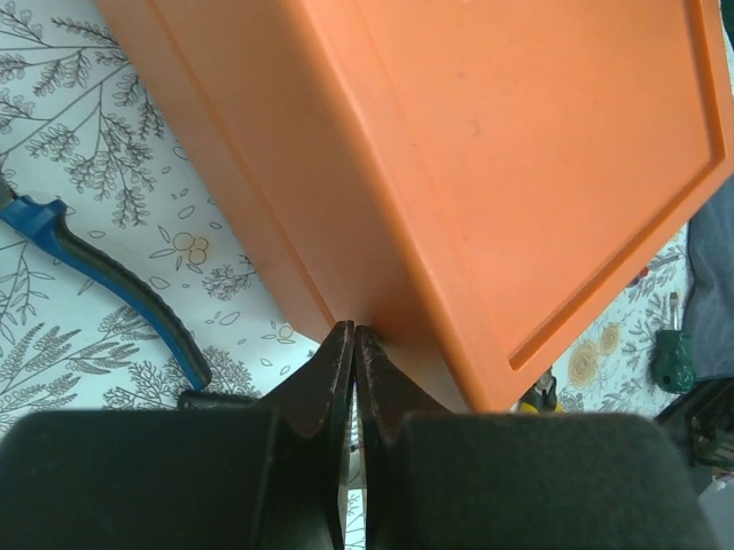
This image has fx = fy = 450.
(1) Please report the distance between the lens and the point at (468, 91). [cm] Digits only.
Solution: 11.1
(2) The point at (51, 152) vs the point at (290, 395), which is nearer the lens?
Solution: point at (290, 395)
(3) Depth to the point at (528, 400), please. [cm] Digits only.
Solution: 34.3
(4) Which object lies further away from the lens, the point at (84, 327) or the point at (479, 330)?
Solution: point at (84, 327)
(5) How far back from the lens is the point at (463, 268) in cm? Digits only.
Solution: 10.9
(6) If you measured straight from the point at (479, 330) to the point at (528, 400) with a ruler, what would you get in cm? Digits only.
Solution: 26.4
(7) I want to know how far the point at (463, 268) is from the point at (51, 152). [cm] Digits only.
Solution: 18.2
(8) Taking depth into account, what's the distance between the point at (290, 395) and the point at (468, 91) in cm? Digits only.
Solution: 8.4
